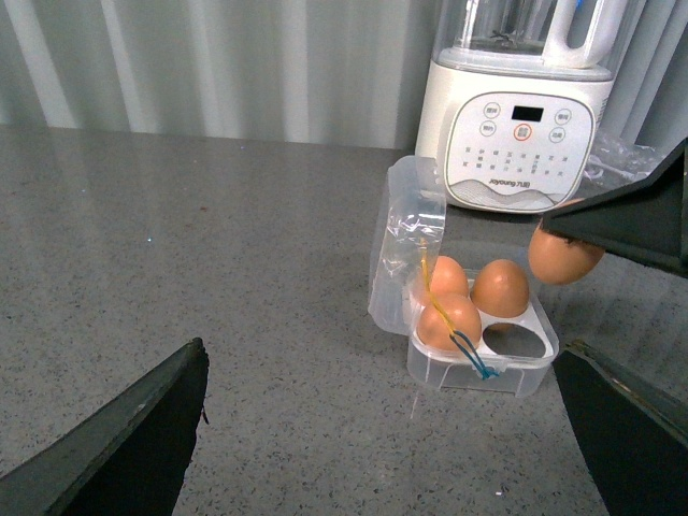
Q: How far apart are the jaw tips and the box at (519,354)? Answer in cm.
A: 22.4 cm
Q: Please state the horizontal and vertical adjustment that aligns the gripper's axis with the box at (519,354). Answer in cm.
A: 11.2 cm to the right / 12.9 cm down
